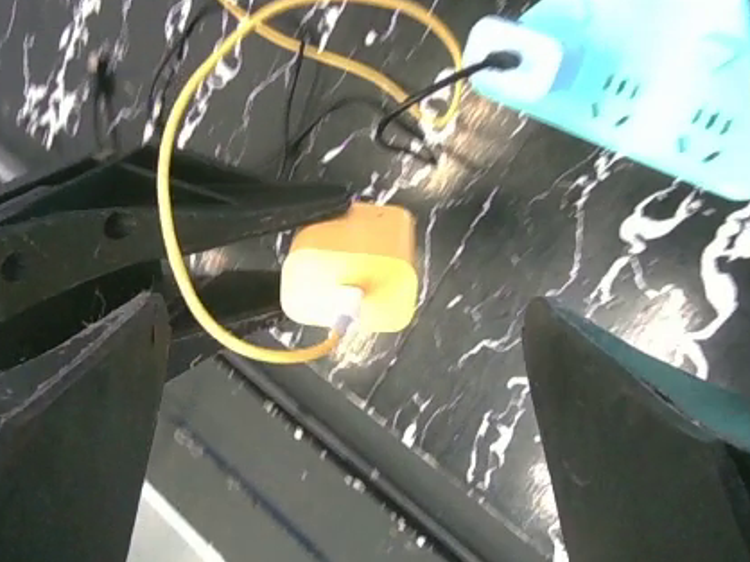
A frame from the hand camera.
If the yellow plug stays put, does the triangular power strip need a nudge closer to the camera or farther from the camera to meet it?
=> closer
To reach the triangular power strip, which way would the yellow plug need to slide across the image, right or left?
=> right
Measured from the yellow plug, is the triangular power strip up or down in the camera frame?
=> up
